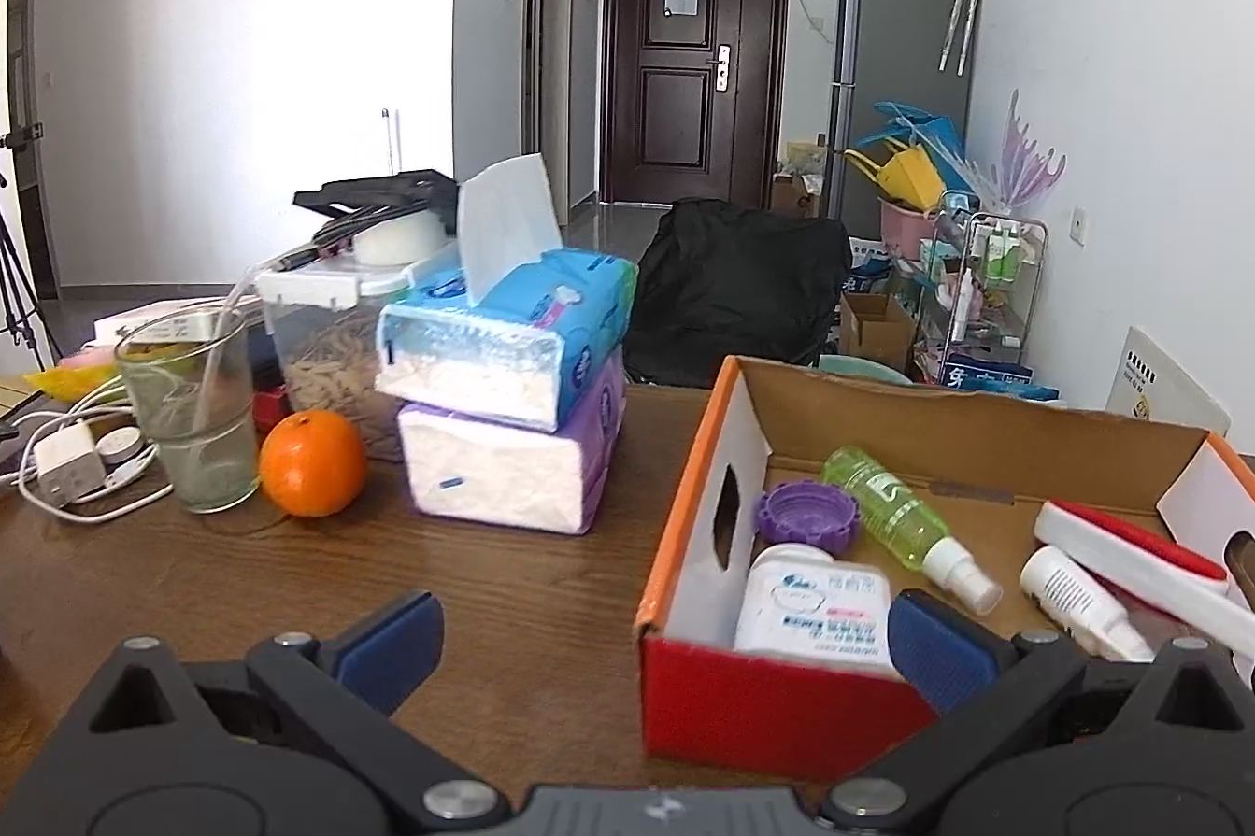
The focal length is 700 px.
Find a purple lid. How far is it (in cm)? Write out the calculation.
Pixel: (810, 516)
Endpoints: (756, 508), (859, 522)
Size in pixels = √((859 − 756)² + (522 − 508)²) = 104 px
Actual size ≈ 5.4 cm
Depth = focal length × actual size ÷ size in pixels = 700 × 5.4 ÷ 104 = 36.3 cm
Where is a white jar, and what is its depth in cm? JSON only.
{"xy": [810, 604], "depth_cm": 26.6}
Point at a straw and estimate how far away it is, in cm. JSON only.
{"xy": [213, 356], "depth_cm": 32.6}
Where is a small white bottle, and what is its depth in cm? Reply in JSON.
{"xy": [1082, 599], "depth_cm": 28.7}
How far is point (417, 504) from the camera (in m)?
0.37
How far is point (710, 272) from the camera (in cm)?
165.0
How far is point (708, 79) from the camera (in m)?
4.14
